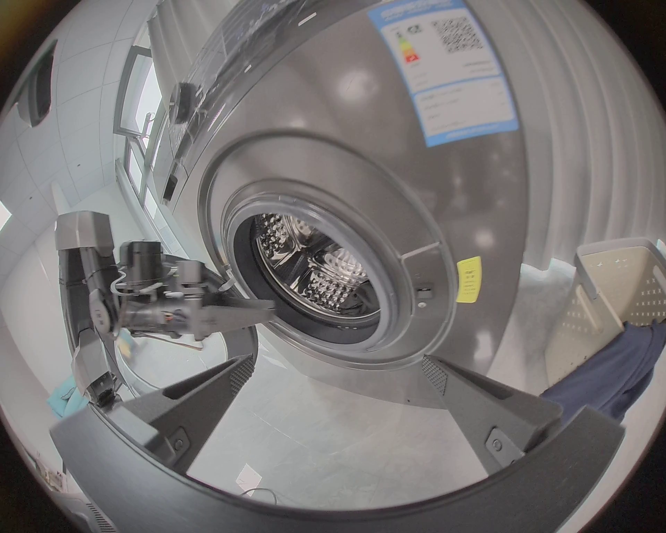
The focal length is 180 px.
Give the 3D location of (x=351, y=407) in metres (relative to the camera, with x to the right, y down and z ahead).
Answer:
(0.058, 0.460, 0.489)

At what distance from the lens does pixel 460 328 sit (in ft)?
0.594

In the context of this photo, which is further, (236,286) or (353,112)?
(236,286)

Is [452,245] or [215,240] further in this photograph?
[215,240]

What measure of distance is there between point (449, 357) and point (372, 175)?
0.266m

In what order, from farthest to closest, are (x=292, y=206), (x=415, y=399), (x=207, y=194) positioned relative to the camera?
(x=415, y=399)
(x=207, y=194)
(x=292, y=206)

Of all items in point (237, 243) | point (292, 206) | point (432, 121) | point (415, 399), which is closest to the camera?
point (432, 121)

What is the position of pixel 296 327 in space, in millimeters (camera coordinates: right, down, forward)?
(-86, 142, 399)

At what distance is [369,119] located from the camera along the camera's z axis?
105mm

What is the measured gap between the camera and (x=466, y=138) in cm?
8.5

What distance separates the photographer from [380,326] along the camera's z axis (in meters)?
0.246

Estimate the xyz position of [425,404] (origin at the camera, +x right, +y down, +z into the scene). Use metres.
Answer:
(0.246, 0.371, 0.377)

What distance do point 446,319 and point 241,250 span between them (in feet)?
1.155

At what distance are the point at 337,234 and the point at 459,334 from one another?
19.3cm

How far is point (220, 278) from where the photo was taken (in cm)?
37.1

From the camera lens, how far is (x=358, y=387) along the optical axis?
0.465 m

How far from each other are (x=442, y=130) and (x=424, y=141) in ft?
0.047

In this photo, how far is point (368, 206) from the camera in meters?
0.155

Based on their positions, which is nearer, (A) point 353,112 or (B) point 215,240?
(A) point 353,112

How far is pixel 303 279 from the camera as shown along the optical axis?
62.2 centimetres

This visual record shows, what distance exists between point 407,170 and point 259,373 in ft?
3.133

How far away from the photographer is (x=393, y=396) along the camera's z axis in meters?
0.412

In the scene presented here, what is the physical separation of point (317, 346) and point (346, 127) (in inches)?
16.28
